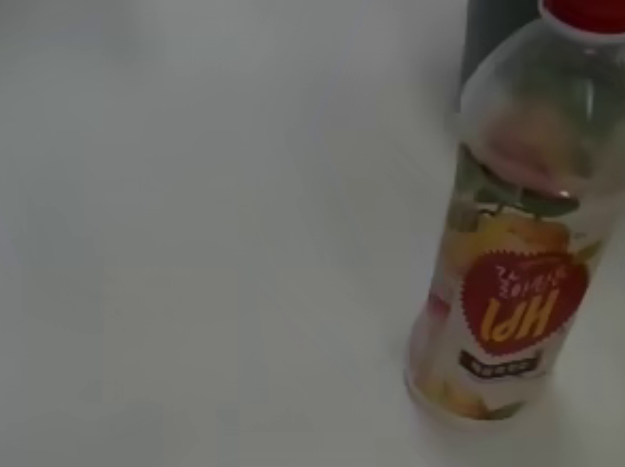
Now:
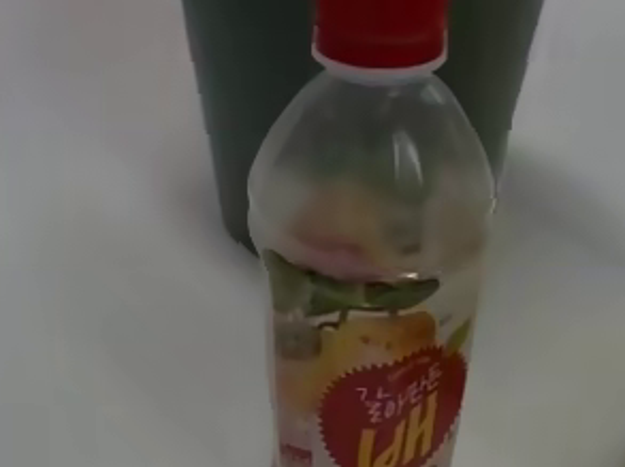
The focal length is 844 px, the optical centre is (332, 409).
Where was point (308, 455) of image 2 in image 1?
[447, 308]
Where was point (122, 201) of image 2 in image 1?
[379, 57]
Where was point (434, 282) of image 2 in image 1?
[575, 203]
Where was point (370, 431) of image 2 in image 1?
[496, 303]
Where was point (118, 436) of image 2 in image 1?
[314, 253]
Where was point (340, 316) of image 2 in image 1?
[497, 208]
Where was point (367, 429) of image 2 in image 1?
[495, 300]
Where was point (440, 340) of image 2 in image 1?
[572, 249]
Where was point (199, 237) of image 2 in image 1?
[433, 108]
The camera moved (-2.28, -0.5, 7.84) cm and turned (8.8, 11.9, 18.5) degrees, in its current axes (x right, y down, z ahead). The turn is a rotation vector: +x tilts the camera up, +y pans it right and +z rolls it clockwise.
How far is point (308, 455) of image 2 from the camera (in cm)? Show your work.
In image 1: (447, 308)
Lens distortion: small
With the camera's turn undone = (447, 308) rotated by (-8.8, -11.9, -18.5) degrees = (257, 434)
Parallax in x = 257 - 308 = -51 px
Pixels from centre = 257 - 332 = -75 px
Depth = (focal length × move right - pixels from centre × move ahead) / parallax = (844 × (-2.28) - (-75) × 7.84) / (-51) = (-1924.32 - (-588)) / (-51) = -1336.32 / (-51) = 26.2 cm
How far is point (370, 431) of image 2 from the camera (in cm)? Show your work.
In image 1: (496, 303)
Lens distortion: small
With the camera's turn undone = (496, 303) rotated by (-8.8, -11.9, -18.5) degrees = (300, 415)
Parallax in x = 300 - 370 = -70 px
Pixels from centre = 300 - 332 = -32 px
Depth = (focal length × move right - pixels from centre × move ahead) / parallax = (844 × (-2.28) - (-32) × 7.84) / (-70) = (-1924.32 - (-250.88)) / (-70) = -1673.44 / (-70) = 23.9 cm
